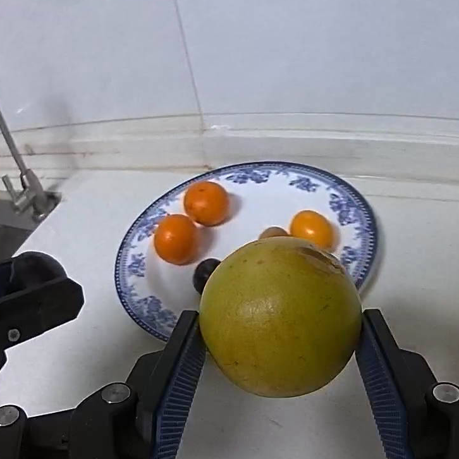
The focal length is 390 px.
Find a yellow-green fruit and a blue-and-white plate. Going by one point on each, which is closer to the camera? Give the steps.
Yellow-green fruit: at (279, 305), depth ≈ 9.6 cm
Blue-and-white plate: at (269, 193), depth ≈ 36.8 cm
Comparison: 9.6 < 36.8
Answer: yellow-green fruit
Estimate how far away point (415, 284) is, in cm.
26.8
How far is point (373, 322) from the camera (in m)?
0.105
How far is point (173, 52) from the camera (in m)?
0.358
